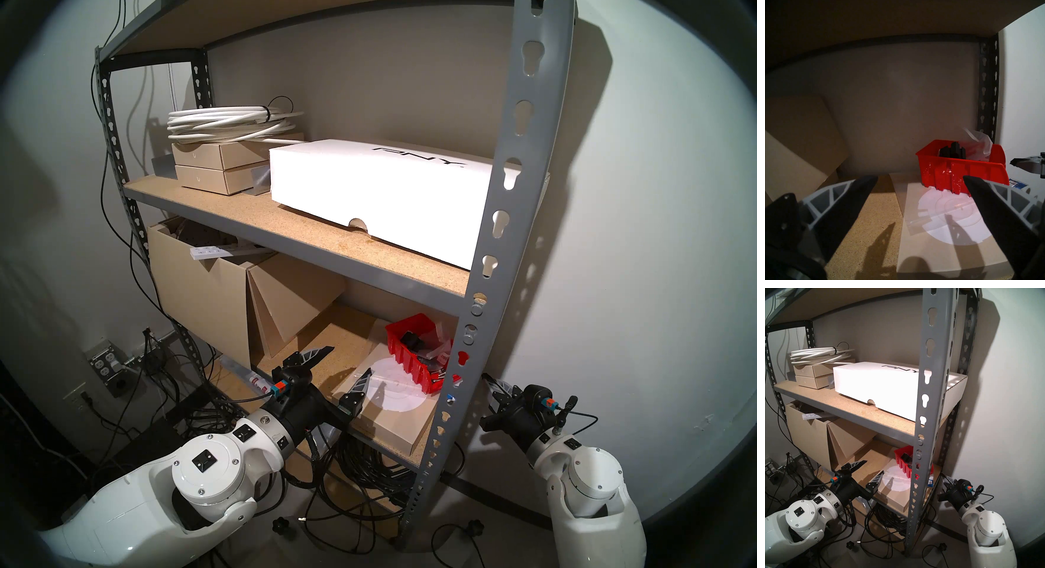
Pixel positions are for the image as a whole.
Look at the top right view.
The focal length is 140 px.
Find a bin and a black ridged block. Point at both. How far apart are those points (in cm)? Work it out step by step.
Bin: pixel (962, 170), depth ~ 23.0 cm
Black ridged block: pixel (953, 151), depth ~ 23.9 cm
Difference in the image plane ~ 3.4 cm
Depth difference = 23.9 - 23.0 = 0.9 cm
Total distance = sqrt(difference in the image plane**2 + depth difference**2) = sqrt(3.4**2 + 0.9**2) = 3.5 cm
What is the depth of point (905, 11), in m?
0.197
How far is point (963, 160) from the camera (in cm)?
22.3
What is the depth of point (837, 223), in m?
0.067
